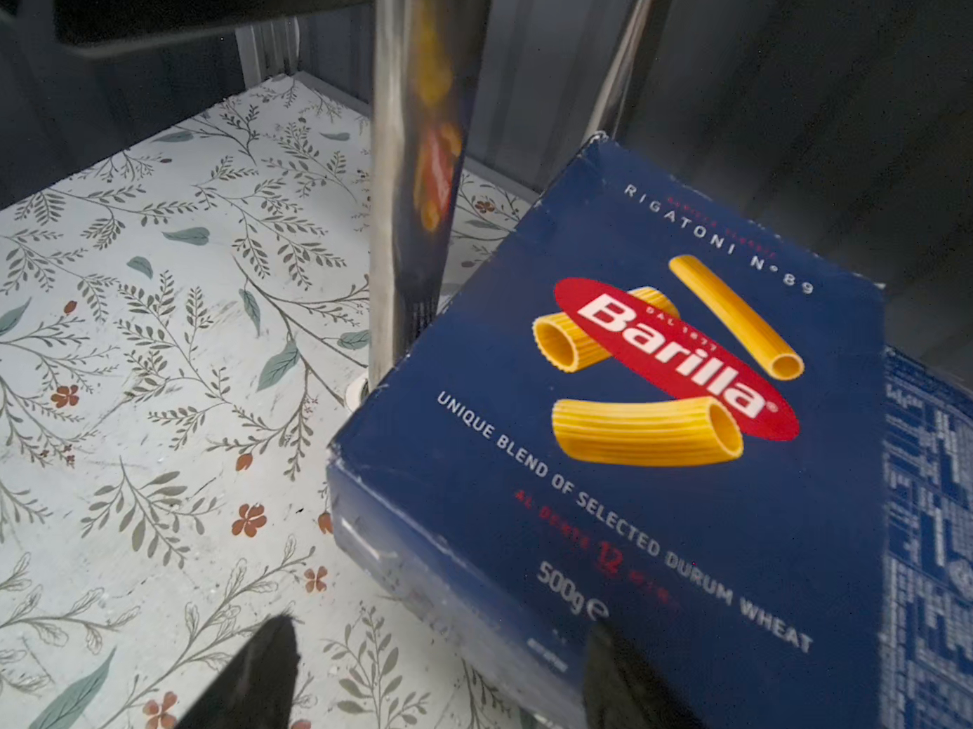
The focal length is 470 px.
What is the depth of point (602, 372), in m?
0.154
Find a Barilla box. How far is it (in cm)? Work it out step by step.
Pixel: (613, 450)
Edge pixels: (415, 343), (882, 598)
Size in pixels = √((882 - 415)² + (598 - 343)²) = 532 px
Actual size ≈ 15.2 cm
Distance from the camera = focal length · actual size / size in pixels = 470 · 15.2 / 532 = 13.4 cm
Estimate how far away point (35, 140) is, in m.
0.367
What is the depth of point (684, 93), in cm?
34.5
